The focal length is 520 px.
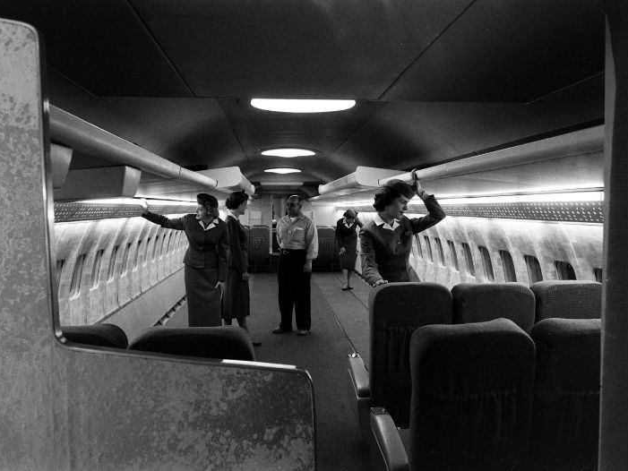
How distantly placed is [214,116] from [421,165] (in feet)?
12.2

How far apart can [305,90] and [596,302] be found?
2712 millimetres

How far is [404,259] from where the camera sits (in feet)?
19.6

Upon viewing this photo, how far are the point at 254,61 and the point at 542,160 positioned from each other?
1.89 metres

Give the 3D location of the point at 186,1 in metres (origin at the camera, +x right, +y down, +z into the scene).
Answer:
(-0.55, -1.01, 2.26)

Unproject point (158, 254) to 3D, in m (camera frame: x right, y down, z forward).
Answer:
(-3.84, 0.48, 12.96)

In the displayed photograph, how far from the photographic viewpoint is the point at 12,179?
944 millimetres

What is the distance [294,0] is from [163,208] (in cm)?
869

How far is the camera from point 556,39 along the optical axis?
2.71m

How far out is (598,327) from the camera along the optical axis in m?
2.64

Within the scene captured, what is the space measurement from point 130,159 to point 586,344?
2.44 m

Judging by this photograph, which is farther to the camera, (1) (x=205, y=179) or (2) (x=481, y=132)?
(1) (x=205, y=179)

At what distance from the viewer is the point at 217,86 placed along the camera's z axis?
361cm

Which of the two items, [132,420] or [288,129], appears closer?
[132,420]

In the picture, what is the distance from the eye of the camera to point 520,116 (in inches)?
182

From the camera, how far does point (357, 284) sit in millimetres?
15810

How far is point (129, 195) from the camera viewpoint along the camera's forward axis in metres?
2.37

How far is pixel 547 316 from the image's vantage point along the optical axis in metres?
3.98

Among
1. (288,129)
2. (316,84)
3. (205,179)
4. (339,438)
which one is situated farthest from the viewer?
(288,129)

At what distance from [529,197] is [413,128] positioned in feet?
5.45

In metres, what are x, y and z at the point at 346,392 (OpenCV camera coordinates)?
(0.39, 1.90, 6.28)

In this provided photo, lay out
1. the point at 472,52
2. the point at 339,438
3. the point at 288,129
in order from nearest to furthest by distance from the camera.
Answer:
the point at 472,52 → the point at 339,438 → the point at 288,129

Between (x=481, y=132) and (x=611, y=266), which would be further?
(x=481, y=132)
